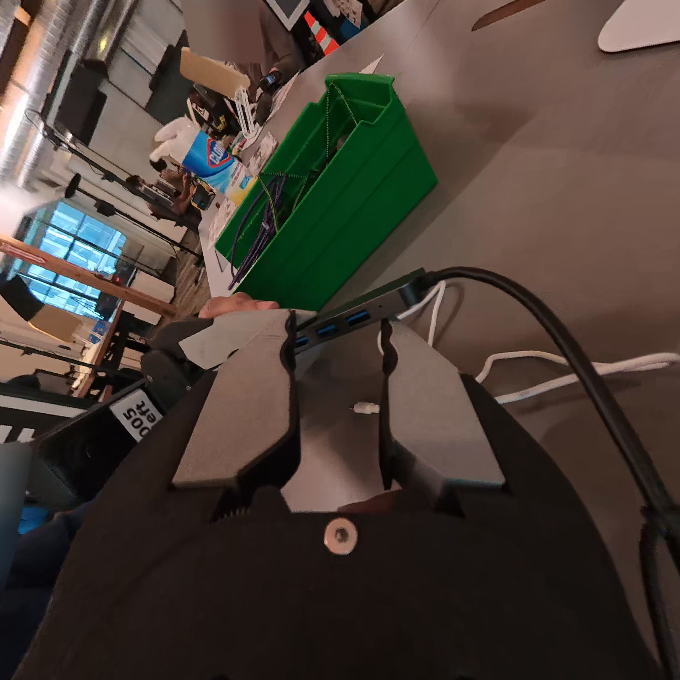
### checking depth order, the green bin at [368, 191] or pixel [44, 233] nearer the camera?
The nearer one is the green bin at [368, 191].

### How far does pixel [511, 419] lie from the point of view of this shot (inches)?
It's roughly 3.0 inches from the lens.

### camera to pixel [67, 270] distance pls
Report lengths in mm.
Roughly 3925 millimetres.

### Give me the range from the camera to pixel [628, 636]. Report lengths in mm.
It's roughly 43 millimetres from the lens.

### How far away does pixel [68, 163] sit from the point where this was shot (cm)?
Roughly 463.4 centimetres.

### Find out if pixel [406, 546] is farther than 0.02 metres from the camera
Yes

